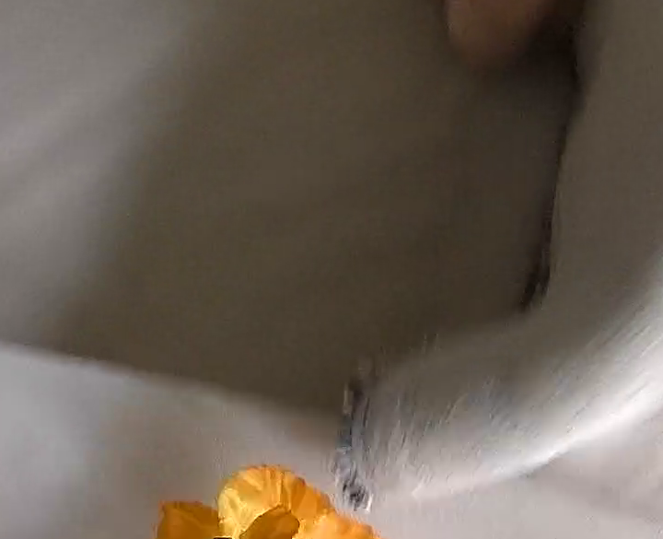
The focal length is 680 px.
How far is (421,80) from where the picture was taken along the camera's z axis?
42.7cm

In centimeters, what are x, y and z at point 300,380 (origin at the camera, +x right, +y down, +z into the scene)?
(-1.4, 5.3, 32.3)

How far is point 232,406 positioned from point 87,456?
2.28 inches

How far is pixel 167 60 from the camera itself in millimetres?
462

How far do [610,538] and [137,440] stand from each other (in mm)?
169

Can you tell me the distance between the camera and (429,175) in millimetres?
384

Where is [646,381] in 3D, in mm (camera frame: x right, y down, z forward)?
(64, 20, 128)

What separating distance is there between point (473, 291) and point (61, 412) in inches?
8.04

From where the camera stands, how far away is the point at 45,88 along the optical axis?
465 millimetres

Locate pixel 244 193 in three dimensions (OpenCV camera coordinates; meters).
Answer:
(-0.048, -0.043, 0.388)

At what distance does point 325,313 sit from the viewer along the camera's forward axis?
13.48 inches

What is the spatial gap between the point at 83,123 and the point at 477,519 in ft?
1.18

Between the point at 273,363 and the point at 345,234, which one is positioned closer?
the point at 273,363

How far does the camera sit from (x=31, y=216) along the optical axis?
399mm

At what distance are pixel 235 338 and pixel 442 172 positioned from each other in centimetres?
14.9

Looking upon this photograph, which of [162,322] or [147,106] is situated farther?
[147,106]

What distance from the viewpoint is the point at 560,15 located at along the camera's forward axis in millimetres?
366

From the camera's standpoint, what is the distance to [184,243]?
374 millimetres

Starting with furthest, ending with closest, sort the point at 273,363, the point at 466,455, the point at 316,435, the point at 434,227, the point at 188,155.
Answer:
the point at 188,155, the point at 434,227, the point at 273,363, the point at 316,435, the point at 466,455

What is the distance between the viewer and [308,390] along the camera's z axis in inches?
12.57

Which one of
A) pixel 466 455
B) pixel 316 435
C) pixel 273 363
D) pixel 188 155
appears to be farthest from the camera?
pixel 188 155

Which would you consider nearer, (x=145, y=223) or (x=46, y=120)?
(x=145, y=223)

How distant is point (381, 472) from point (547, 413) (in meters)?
0.05
